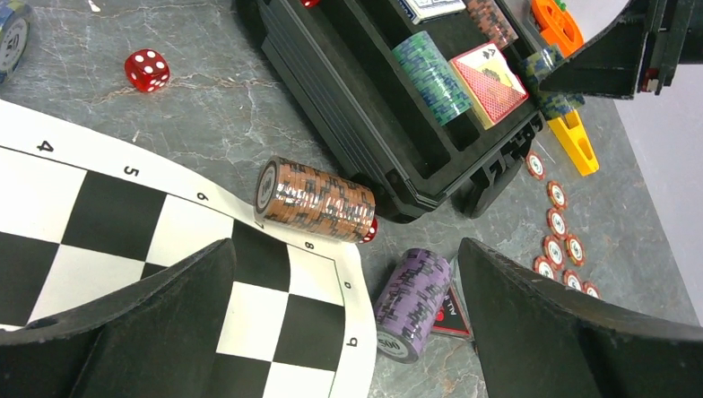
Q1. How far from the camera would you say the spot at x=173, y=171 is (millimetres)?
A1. 214 mm

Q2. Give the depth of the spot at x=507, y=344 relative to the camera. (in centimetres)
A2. 10.4 cm

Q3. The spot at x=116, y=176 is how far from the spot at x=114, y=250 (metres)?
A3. 0.038 m

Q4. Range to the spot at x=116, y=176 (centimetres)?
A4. 19.6 cm

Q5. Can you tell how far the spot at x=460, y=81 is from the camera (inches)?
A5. 12.6 in

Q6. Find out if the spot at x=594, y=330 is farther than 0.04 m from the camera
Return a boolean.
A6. True

